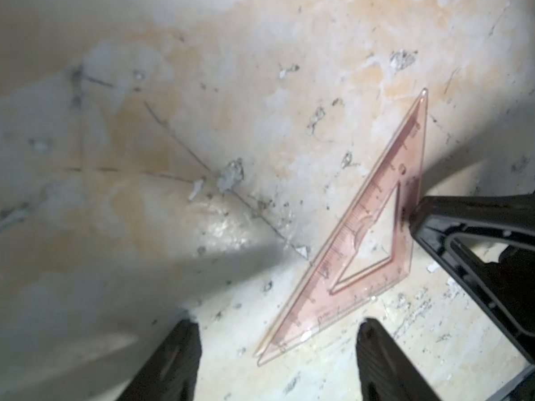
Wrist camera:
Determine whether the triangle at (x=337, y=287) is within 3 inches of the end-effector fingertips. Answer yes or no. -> yes
